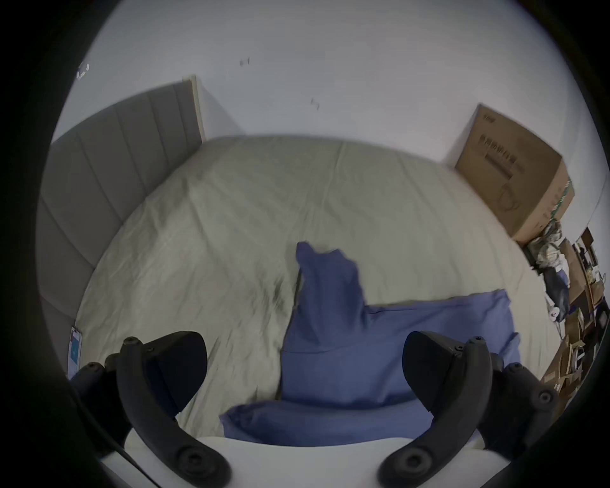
Estimate how far the surface at (458,309) lies from the surface at (420,294) in the physical scene.
Answer: 104 millimetres
Roughly how far is the surface at (233,274) from the surface at (354,104) in the actual scene?
Answer: 872 millimetres
Estimate how far from the lens the surface at (458,309) is.
Answer: 262 millimetres
How far does the surface at (354,104) lie from the point of view of this shot?
Answer: 659 millimetres
From the camera's point of view, is the surface at (420,294) or the surface at (388,354) farther away?
Answer: the surface at (420,294)
Measure how far the surface at (237,113) and the surface at (388,354) are from each other.
Answer: 1047 millimetres
am i right that the surface at (237,113) is further from camera than the surface at (381,198)
Reply YES or NO.
Answer: YES
